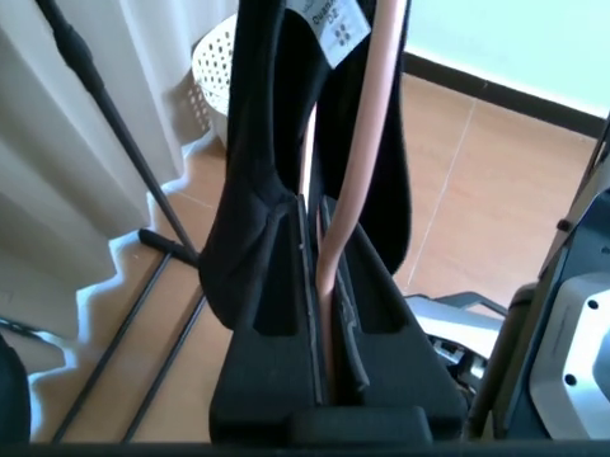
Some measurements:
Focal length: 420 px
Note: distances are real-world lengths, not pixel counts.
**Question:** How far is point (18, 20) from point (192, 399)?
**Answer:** 91.7 cm.

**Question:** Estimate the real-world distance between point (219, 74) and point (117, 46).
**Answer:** 51.6 cm.

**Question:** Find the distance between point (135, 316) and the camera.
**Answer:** 116.0 cm.

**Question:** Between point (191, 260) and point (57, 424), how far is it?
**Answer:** 55.2 cm.

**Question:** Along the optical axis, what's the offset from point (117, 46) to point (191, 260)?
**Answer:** 40.8 cm.

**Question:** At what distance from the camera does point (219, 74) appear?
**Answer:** 128.6 cm.

